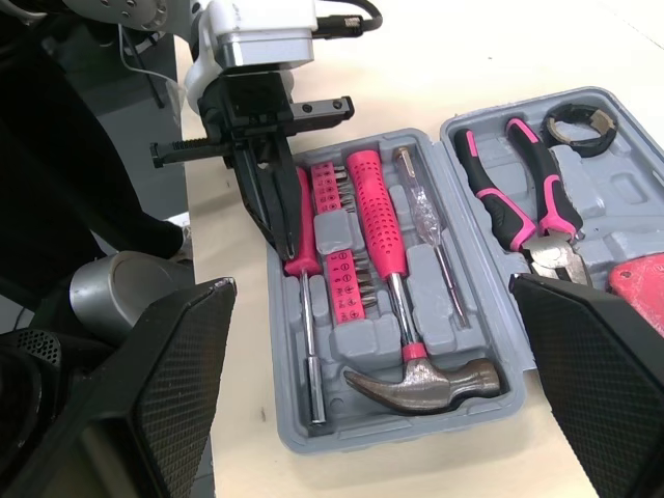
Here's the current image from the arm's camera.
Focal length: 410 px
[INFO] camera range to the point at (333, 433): 7.6 inches
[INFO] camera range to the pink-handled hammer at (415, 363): 8.0 inches
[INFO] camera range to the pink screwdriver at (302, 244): 9.7 inches
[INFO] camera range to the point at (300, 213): 9.5 inches
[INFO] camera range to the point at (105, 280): 13.8 inches
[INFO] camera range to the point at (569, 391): 3.0 inches
